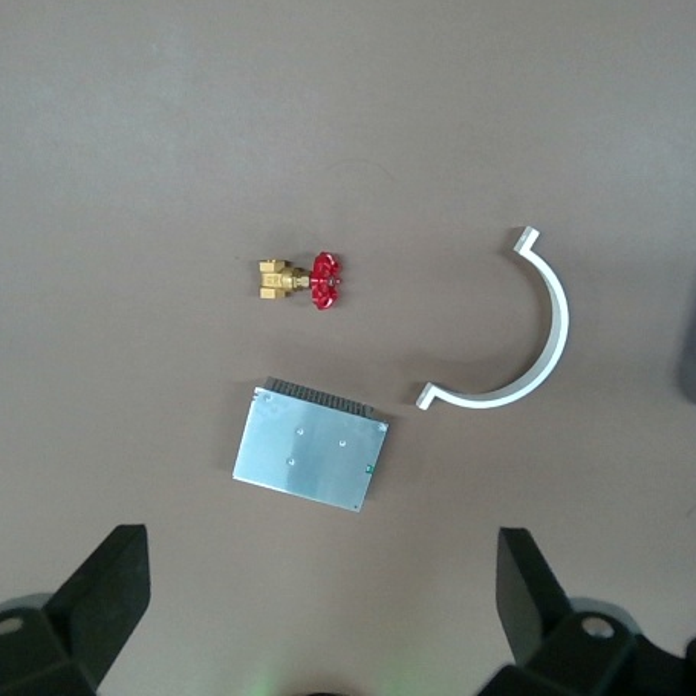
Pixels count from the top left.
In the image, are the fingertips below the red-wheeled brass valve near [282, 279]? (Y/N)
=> Y
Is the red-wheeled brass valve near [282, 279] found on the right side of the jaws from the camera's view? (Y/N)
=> N
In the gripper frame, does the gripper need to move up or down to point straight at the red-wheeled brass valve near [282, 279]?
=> up
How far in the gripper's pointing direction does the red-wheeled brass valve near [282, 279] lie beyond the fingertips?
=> 38.5 cm
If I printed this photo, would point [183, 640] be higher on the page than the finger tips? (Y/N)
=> N
